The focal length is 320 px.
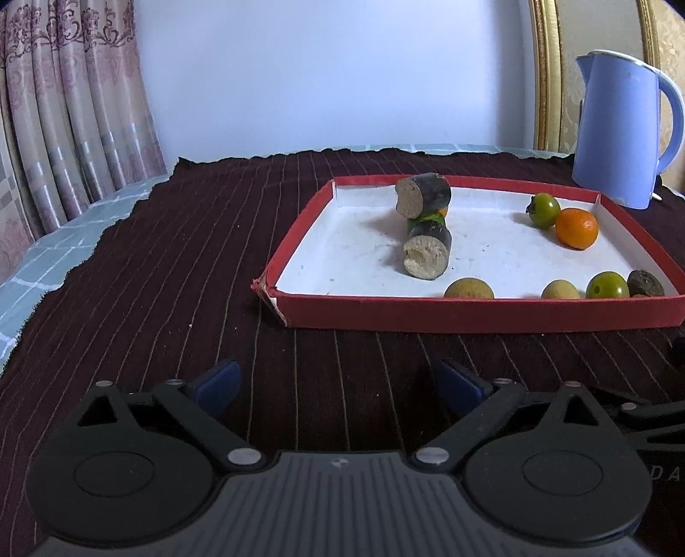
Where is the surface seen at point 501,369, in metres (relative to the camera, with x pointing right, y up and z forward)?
(0.089, -0.046, 0.158)

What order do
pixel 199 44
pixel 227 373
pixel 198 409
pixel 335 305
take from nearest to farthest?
pixel 198 409
pixel 227 373
pixel 335 305
pixel 199 44

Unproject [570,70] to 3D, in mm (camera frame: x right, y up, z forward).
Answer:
(558, 520, 489)

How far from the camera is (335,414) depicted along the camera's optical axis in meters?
0.15

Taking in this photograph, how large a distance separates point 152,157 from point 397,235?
1.12 meters

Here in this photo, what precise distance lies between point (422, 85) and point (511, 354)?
801mm

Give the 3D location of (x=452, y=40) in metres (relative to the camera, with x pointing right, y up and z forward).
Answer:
(0.290, 0.633, 0.615)

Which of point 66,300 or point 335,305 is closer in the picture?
point 335,305

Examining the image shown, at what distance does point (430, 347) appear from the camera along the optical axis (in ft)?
0.58

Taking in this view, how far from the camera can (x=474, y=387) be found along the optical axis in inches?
3.83

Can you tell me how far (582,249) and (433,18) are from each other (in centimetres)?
74.2

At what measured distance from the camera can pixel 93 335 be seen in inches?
8.25

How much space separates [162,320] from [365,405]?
0.550 ft

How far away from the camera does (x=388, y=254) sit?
10.19 inches

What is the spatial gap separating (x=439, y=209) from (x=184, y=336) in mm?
217

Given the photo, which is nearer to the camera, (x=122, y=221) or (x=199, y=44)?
(x=122, y=221)

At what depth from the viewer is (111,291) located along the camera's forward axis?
0.860ft

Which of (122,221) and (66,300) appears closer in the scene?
(66,300)

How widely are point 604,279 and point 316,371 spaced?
0.20 m

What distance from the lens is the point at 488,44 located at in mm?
591

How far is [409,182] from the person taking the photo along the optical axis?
0.767 feet

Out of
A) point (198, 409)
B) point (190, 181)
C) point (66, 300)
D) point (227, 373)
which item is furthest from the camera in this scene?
point (190, 181)

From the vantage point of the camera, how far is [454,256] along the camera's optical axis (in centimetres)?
24.7
